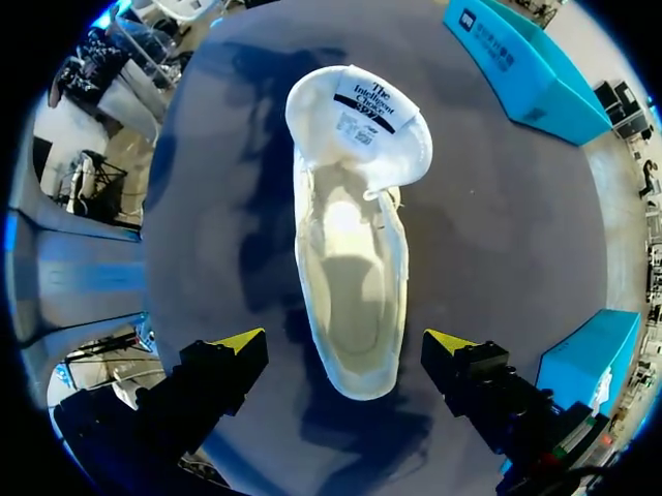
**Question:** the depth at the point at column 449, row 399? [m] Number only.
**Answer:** 0.07

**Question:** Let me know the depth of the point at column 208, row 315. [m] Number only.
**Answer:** 0.24

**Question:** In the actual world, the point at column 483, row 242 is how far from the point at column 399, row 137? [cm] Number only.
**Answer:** 21

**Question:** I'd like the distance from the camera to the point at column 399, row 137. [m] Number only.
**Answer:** 0.09

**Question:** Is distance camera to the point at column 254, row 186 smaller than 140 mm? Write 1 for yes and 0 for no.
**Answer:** 0

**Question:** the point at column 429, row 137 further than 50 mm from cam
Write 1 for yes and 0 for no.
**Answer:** 1

